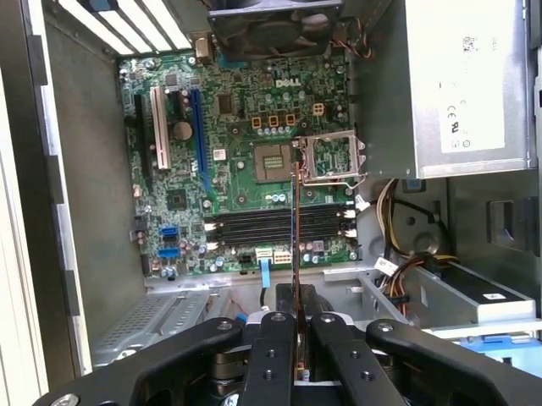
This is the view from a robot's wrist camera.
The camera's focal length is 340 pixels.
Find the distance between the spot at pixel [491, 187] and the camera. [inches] Approx. 11.2 in.
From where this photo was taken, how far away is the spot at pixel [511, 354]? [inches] Approx. 8.8 in.
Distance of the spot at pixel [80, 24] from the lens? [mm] Approx. 282 mm.
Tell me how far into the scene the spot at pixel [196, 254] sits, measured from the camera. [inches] Approx. 14.7 in.
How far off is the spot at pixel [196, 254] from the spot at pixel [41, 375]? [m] Approx. 0.179 m.
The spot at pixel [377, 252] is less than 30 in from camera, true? Yes.
